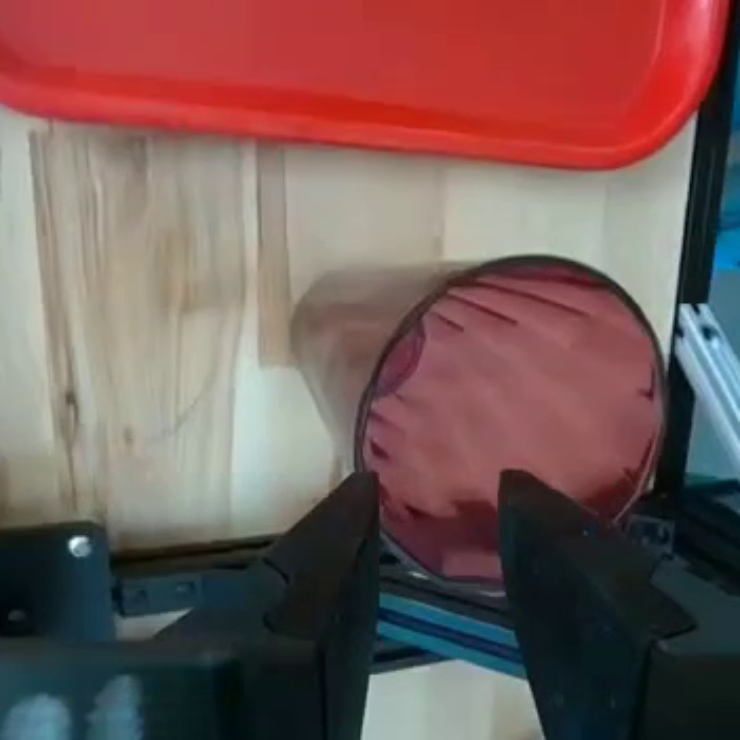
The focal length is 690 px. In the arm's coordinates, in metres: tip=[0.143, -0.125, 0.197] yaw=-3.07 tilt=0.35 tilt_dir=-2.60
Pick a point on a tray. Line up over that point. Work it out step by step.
Tray: at (555, 83)
Where the gripper would land: (264, 342)
Offset right in the image ≈ 0.142 m
Offset up in the image ≈ 0.118 m
Image right, in the arm's axes = (cos(yaw), sin(yaw)) = (cos(-3.07), sin(-3.07)) = (-0.997, -0.072)
Image up, in the arm's axes = (-sin(yaw), cos(yaw)) = (0.072, -0.997)
Move = offset right × image right + offset up × image up = 0.142 × (-0.997, -0.072) + 0.118 × (0.072, -0.997) = (-0.133, -0.128) m
Target = tip + move = (0.143, -0.125) + (-0.133, -0.128) = (0.010, -0.253) m
Length of the move = √((-0.133)² + (-0.128)²) = 0.185 m
Already lined up (within 0.02 m)? 0.185 ≥ 0.02, so no
